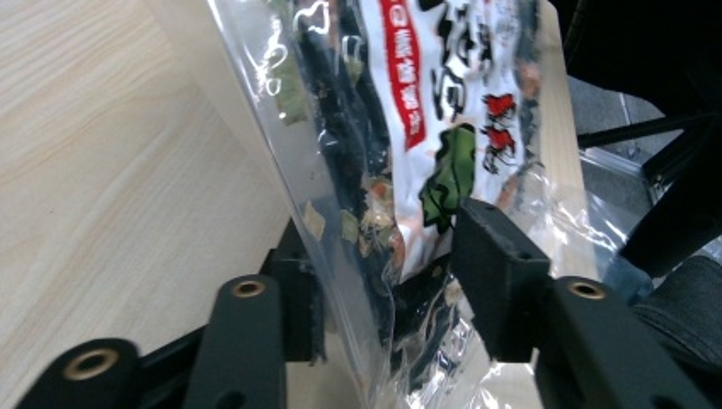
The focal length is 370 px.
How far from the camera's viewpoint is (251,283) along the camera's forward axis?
0.227 feet

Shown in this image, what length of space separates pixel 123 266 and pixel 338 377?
9.0 centimetres

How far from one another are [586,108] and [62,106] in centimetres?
167.4

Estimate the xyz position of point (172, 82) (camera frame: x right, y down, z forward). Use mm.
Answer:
(-100, -65, 196)

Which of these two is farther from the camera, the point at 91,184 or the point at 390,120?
the point at 91,184

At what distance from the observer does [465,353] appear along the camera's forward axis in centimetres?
12.6

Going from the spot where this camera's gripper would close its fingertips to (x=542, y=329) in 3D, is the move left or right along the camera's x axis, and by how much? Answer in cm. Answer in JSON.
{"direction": "right", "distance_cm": 2.6}

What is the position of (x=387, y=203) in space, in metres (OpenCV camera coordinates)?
(0.006, 0.000, 0.088)

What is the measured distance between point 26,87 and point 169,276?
0.122 m

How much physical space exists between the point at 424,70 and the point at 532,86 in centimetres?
5.6

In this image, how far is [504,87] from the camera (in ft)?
0.362

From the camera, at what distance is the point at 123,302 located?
13.1 centimetres

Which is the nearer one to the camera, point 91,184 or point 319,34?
point 319,34

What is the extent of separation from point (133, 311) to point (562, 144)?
25.8 centimetres

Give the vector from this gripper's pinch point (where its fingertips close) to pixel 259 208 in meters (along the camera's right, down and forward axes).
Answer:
(-0.055, -0.006, 0.052)

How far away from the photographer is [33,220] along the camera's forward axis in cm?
13.9

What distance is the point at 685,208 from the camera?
314mm

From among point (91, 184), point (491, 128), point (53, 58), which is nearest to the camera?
point (491, 128)

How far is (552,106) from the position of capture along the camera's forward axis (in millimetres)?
271

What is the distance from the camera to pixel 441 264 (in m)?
0.103

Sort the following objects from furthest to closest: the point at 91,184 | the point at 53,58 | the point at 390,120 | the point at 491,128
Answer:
the point at 53,58 → the point at 91,184 → the point at 491,128 → the point at 390,120

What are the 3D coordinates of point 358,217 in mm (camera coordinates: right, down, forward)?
(-1, 3, 85)

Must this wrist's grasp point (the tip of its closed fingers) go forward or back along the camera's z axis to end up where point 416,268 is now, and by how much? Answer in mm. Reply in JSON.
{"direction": "back", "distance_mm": 18}

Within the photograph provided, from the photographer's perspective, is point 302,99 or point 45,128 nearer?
point 302,99

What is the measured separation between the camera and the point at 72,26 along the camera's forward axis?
0.202 m

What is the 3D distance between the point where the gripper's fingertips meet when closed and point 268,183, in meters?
0.083

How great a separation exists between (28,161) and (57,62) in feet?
0.214
